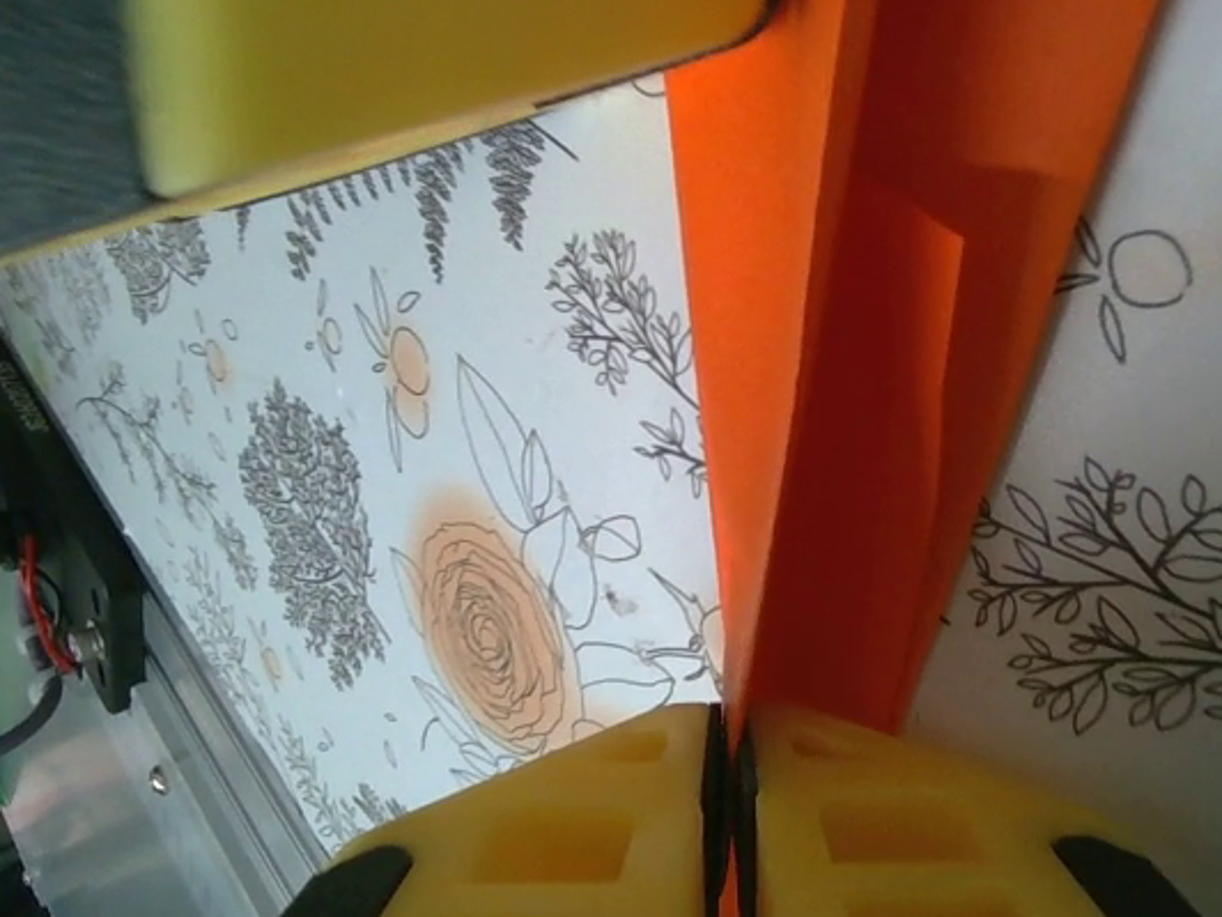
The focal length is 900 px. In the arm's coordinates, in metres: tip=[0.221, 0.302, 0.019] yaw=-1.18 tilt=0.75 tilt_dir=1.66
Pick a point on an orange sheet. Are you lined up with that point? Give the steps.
Orange sheet: at (890, 159)
Going straight down, the gripper lands at: (776, 707)
Error right in the image ≈ 0.017 m
Error up in the image ≈ 0.057 m
Image right, in the arm's axes = (cos(yaw), sin(yaw)) = (cos(-1.18), sin(-1.18)) = (0.381, -0.925)
Image up, in the arm's axes = (-sin(yaw), cos(yaw)) = (0.925, 0.381)
Move = error right · image right + error up · image up = 0.017 · (0.381, -0.925) + 0.057 · (0.925, 0.381) = (0.059, 0.006) m
New position = tip + move = (0.221, 0.302) + (0.059, 0.006) = (0.280, 0.308) m
Distance to move = √(0.059² + 0.006²) = 0.059 m
Lined up (within 0.02 m)? 0.059 ≥ 0.02, so no
